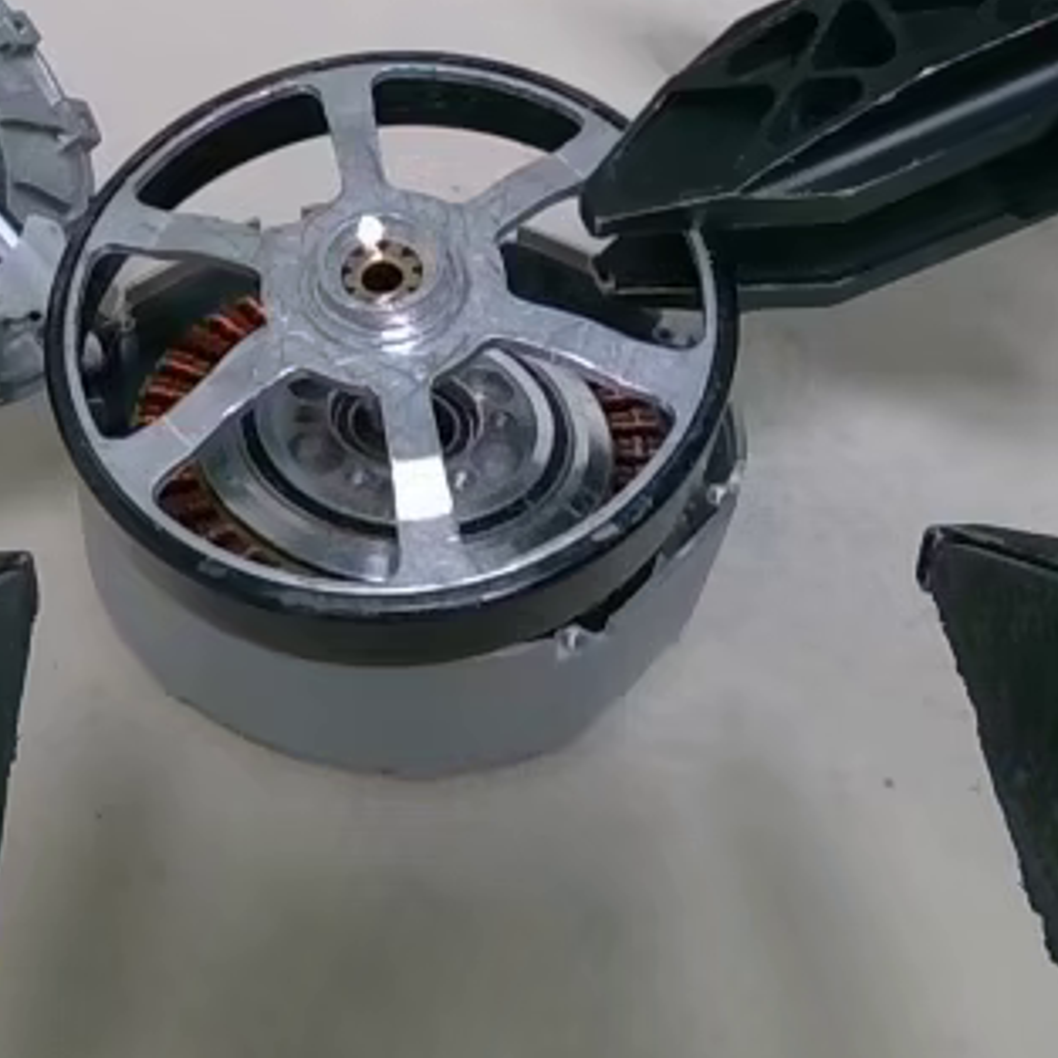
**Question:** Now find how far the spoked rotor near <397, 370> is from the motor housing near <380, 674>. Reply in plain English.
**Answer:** I'd say 4 centimetres.

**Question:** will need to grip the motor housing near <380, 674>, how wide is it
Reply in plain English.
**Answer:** Somewhere near 7 centimetres.

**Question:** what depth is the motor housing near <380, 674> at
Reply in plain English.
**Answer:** 15 centimetres.

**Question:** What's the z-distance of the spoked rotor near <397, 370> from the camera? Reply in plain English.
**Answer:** Around 15 centimetres.

